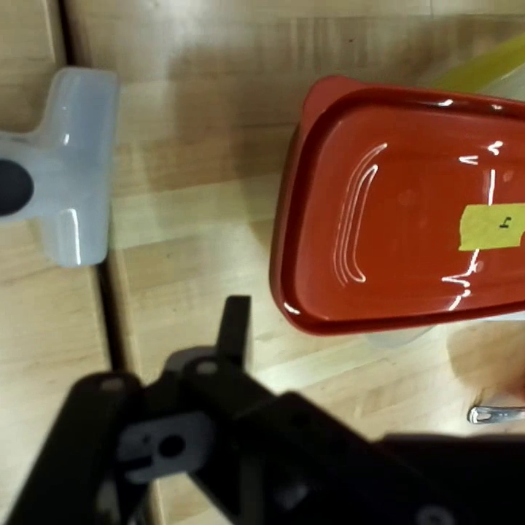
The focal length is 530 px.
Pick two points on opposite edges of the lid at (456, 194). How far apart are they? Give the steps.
Actual size ≈ 11.8 cm
Opposite edges: (440, 323), (470, 94)
Size in pixels = sqrt((470 - 440)^2 + (323 - 94)^2) = 231 px
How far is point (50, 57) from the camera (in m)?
0.223
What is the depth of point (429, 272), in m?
0.268
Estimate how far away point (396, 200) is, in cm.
23.8
